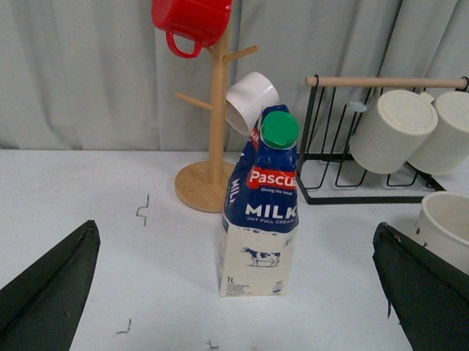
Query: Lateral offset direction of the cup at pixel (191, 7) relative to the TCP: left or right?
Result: left
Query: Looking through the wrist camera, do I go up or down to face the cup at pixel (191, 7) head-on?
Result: up
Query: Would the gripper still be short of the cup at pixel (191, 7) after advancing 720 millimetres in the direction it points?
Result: no
